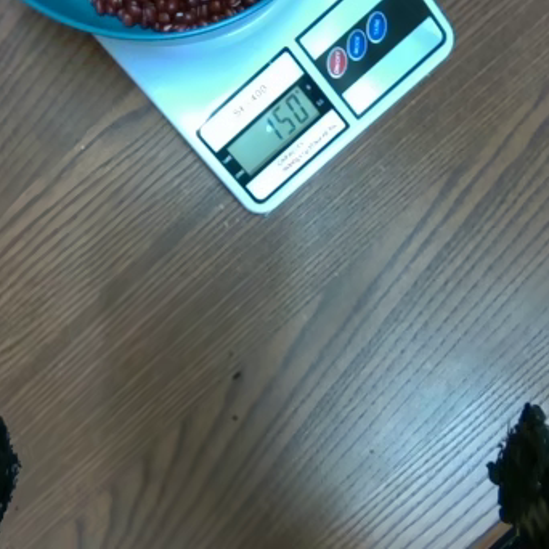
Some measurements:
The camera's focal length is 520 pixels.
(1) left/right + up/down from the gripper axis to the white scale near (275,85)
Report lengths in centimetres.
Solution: It's 0.4 centimetres right and 3.3 centimetres up.
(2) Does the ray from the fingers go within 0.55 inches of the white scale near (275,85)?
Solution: No
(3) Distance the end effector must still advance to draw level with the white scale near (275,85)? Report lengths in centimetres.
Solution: Roughly 22.7 centimetres ahead of the tips.
